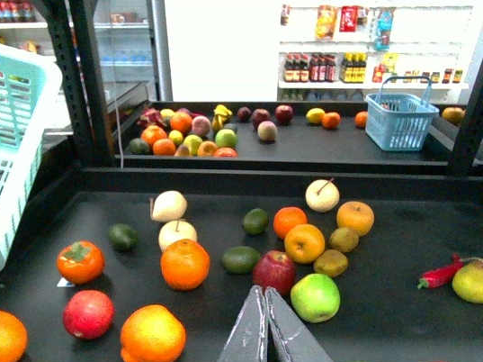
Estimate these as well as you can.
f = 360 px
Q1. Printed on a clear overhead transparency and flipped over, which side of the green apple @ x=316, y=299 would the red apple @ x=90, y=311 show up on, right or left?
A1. right

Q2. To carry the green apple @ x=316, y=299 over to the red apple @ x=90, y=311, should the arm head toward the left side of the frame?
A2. yes

